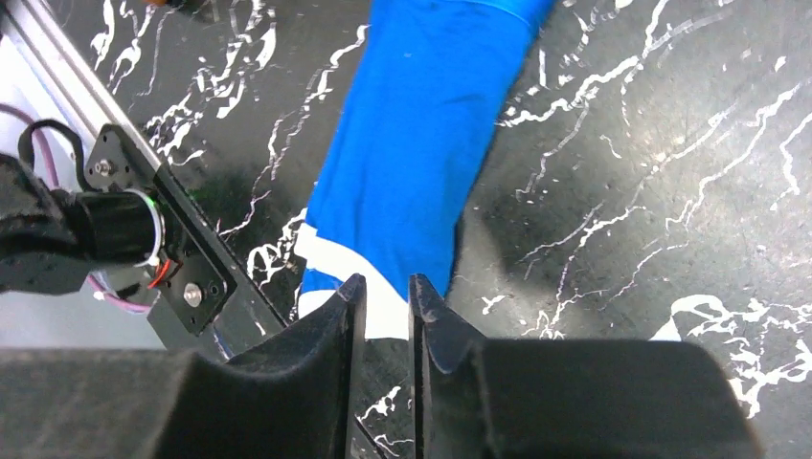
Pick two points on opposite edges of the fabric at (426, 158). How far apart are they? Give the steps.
Actual size ≈ 8.3 cm
Opposite edges: (337, 130), (476, 174)
Size in the image = √((476 - 337)² + (174 - 130)²) = 146 px
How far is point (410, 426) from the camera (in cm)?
26.9
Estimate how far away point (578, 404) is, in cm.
3.1
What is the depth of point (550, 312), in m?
0.222
